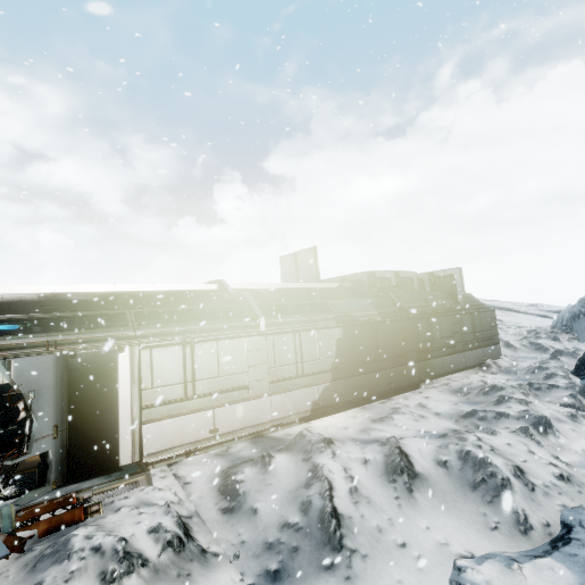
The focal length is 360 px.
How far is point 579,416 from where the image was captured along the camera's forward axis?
12133mm

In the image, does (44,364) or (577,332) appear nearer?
(44,364)

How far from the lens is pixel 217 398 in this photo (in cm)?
999

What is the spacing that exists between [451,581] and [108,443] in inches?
282

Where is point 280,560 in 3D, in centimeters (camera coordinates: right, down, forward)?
(-21, 432, 621)

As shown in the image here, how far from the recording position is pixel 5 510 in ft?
21.8

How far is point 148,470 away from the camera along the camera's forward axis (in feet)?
27.1

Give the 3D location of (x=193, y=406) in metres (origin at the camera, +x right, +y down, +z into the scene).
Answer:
(-2.56, 2.92, 9.58)

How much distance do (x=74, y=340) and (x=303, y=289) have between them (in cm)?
917

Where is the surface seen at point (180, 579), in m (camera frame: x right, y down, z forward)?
(-1.65, 4.17, 5.60)

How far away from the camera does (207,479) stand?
8.40 meters

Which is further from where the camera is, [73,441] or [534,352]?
[534,352]

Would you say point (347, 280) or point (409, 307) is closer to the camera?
point (409, 307)

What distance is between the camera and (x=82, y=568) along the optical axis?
17.1 feet

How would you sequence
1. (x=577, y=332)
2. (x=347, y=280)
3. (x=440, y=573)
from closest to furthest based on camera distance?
1. (x=440, y=573)
2. (x=347, y=280)
3. (x=577, y=332)

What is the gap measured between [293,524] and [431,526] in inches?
97.9

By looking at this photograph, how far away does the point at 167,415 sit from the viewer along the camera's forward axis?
9177 mm

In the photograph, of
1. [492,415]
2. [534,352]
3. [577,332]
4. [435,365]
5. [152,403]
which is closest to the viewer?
[152,403]

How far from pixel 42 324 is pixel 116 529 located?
1076 centimetres

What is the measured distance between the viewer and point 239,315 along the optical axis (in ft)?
41.0

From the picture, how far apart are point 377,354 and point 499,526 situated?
7181mm

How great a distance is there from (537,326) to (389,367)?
27.5 meters

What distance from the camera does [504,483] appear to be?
777 centimetres
